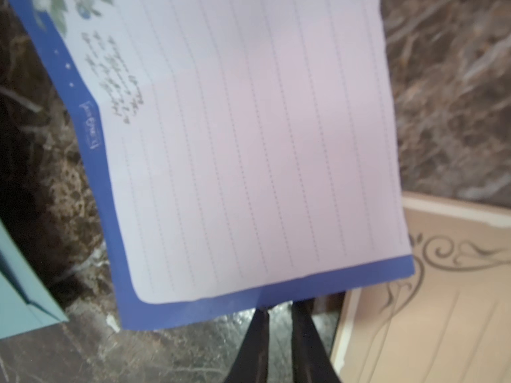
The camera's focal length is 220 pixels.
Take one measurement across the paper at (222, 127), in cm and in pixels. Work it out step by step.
Actual size: about 11.7 cm
Opposite edges: (87, 145), (392, 106)
Size in pixels = sqrt((392 - 87)^2 + (145 - 106)^2) = 307 px
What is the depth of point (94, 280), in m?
0.12
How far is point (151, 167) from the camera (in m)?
0.09
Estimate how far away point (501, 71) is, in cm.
6.4
